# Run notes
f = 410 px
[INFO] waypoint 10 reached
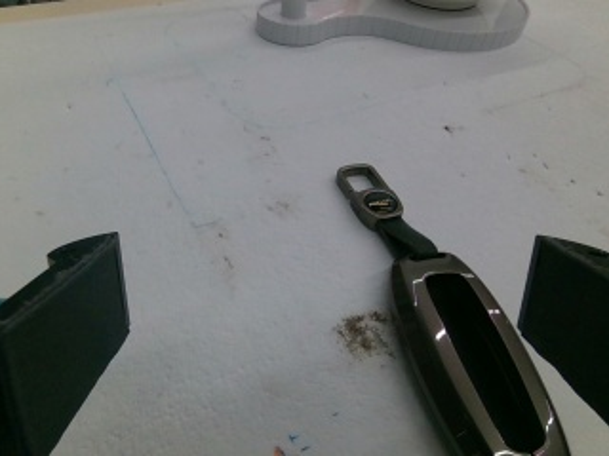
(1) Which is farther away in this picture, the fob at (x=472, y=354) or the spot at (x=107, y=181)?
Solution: the spot at (x=107, y=181)
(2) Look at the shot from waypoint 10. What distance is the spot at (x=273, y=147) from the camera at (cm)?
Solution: roughly 23.4 centimeters
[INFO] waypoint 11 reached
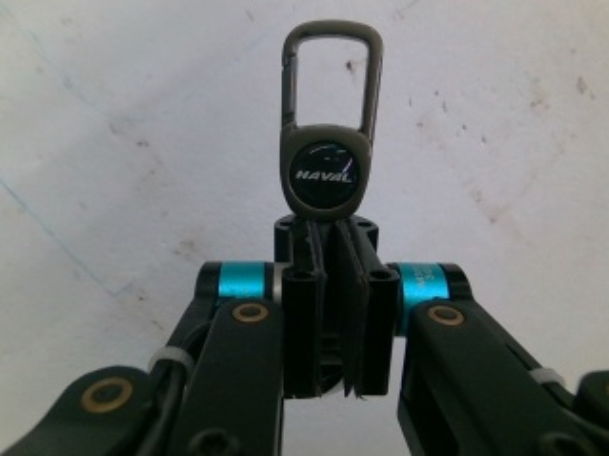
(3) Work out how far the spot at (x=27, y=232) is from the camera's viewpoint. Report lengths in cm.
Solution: roughly 18.6 centimeters
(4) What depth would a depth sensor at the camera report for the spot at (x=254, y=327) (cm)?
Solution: roughly 6.9 centimeters
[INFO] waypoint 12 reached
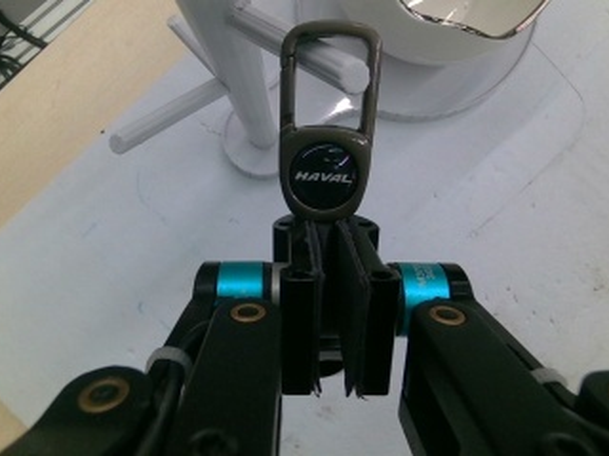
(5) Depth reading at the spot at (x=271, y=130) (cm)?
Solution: roughly 26.1 centimeters
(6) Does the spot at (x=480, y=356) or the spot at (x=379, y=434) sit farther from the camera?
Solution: the spot at (x=379, y=434)
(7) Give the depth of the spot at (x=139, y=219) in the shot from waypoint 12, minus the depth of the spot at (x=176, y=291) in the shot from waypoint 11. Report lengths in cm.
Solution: 9.5 centimeters
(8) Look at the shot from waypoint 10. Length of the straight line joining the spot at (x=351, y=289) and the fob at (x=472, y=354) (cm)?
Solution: roughly 5.1 centimeters
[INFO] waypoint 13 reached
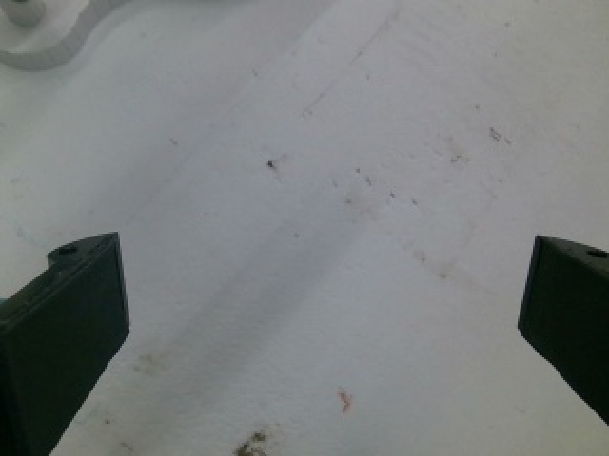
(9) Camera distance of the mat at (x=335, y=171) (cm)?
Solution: roughly 25.0 centimeters
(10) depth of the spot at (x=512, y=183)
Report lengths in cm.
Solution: roughly 27.0 centimeters
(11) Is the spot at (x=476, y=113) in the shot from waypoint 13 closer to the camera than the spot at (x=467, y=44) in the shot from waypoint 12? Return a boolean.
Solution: false
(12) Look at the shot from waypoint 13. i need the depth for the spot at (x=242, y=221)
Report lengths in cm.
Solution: roughly 23.4 centimeters
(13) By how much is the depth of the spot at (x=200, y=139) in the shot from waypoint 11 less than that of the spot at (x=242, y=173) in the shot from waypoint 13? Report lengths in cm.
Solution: 3.5 centimeters
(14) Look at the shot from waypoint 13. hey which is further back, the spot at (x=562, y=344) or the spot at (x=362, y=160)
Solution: the spot at (x=362, y=160)
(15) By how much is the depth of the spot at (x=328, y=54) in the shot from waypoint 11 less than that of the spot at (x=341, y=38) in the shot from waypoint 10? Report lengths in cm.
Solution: 12.1 centimeters
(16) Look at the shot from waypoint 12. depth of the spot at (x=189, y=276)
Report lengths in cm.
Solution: roughly 29.9 centimeters
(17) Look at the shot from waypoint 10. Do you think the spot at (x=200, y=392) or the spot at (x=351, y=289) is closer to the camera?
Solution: the spot at (x=200, y=392)
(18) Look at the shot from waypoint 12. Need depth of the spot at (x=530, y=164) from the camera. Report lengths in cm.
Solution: roughly 30.8 centimeters
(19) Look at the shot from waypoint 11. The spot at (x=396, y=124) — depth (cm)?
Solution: roughly 22.9 centimeters
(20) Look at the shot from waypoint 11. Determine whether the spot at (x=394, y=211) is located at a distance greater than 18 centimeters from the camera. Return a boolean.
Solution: true
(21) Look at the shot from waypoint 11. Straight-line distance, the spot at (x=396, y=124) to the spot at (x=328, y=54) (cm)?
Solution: roughly 5.3 centimeters
